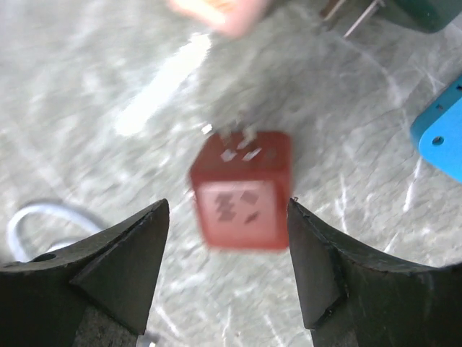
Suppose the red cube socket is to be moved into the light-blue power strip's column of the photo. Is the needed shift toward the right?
yes
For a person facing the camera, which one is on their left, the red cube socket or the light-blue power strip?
the light-blue power strip
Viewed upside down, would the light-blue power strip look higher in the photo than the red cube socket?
no
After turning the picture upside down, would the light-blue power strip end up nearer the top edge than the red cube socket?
no
